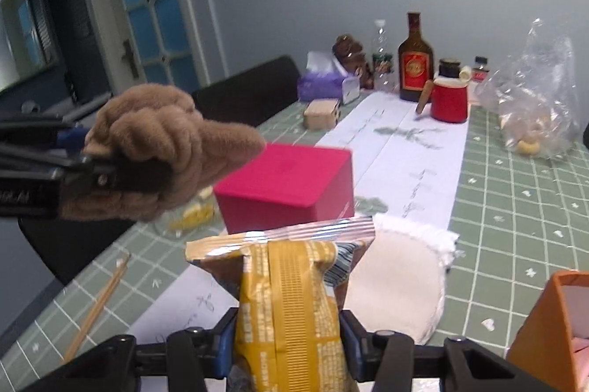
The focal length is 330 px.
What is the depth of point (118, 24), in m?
1.424
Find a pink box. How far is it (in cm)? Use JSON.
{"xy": [290, 185], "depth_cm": 32.6}
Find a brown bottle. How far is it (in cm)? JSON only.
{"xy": [414, 52], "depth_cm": 70.9}
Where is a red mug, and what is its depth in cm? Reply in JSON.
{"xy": [446, 91], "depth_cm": 63.1}
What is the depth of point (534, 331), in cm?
20.4
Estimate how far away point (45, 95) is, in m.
1.671
